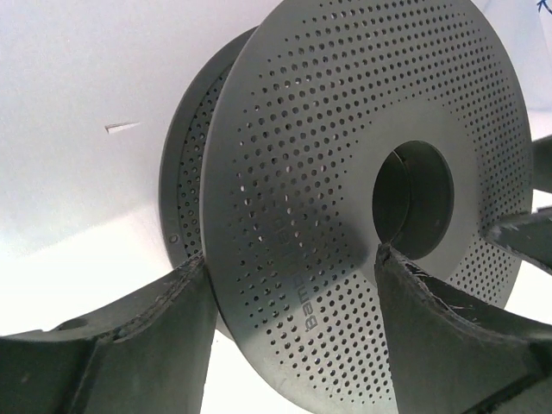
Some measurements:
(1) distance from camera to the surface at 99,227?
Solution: 16 cm
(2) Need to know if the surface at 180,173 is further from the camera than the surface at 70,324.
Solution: yes
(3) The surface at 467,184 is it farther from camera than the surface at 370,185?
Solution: yes
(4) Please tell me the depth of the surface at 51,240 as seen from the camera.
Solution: 15 cm
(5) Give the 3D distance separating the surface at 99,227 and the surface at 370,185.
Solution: 11 cm
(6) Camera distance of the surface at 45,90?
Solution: 15 cm
